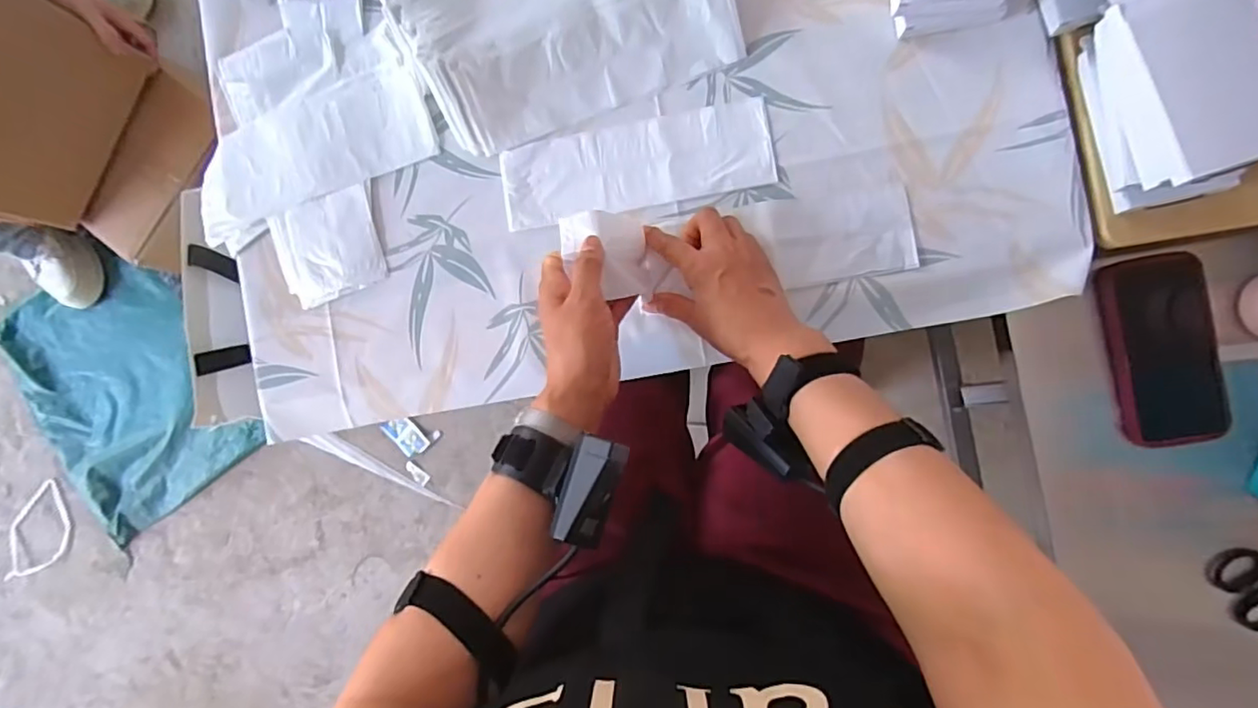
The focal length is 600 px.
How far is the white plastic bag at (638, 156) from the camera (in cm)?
55.1
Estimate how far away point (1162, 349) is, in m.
0.53
